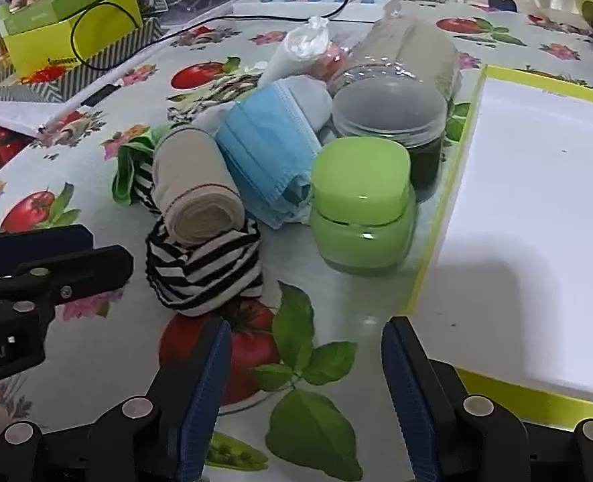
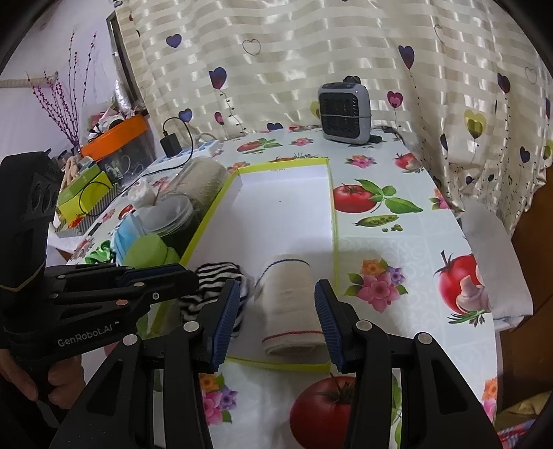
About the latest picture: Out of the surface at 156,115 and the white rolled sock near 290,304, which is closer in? The white rolled sock near 290,304
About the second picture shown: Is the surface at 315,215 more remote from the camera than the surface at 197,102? No
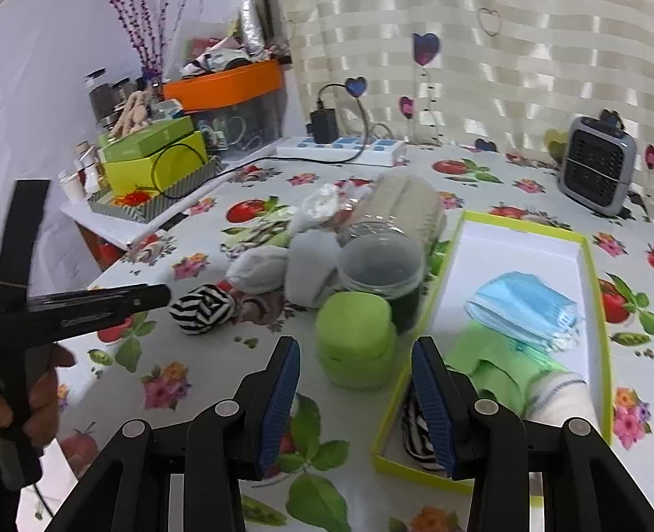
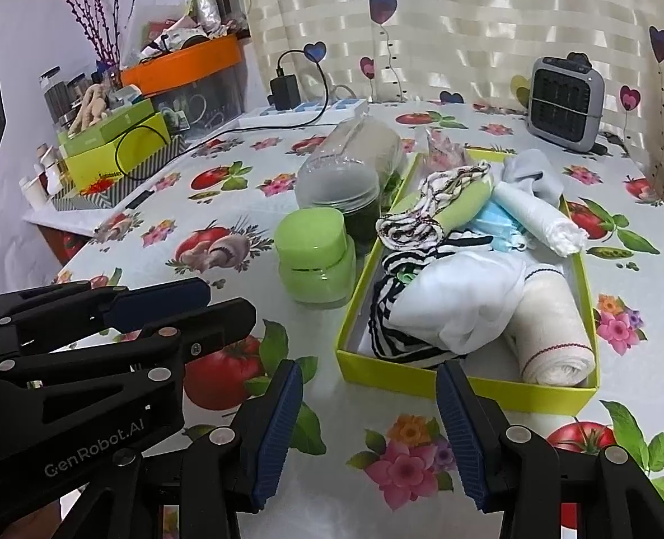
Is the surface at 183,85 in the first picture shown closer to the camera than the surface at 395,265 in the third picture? No
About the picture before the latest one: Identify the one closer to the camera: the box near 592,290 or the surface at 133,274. The box near 592,290
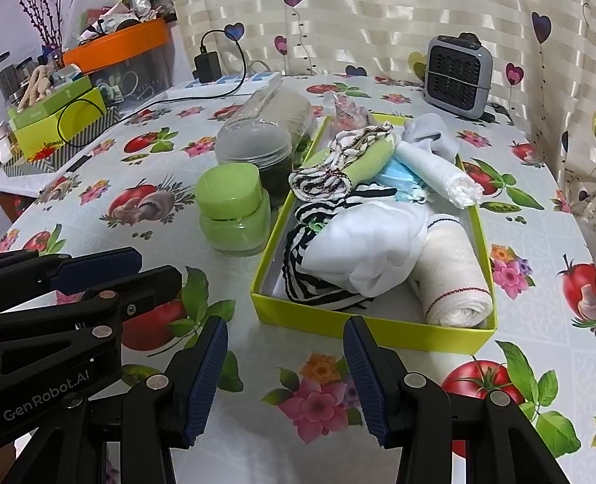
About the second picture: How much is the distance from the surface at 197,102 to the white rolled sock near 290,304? 25.9 inches
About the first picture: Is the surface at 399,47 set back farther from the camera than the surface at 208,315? Yes
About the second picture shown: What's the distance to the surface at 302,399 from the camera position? 4.7 inches
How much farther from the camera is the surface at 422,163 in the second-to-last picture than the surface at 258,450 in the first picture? 7.8 inches
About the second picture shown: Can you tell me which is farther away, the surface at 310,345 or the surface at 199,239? The surface at 199,239
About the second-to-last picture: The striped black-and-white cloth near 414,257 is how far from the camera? 8.8 inches
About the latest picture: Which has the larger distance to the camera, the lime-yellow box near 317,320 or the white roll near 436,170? The white roll
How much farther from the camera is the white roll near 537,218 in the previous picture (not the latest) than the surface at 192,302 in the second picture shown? 1.5 inches
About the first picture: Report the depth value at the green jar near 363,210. 7.5 inches
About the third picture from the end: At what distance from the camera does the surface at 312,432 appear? 8.3 inches
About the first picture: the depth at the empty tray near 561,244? 8.5 inches
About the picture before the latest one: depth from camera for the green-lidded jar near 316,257 8.8 inches
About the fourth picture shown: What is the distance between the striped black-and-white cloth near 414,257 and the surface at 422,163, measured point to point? 7.4 inches
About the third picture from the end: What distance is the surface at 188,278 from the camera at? 14.9 inches
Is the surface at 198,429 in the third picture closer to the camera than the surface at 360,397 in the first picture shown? Yes
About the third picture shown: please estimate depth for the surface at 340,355 8.0 inches
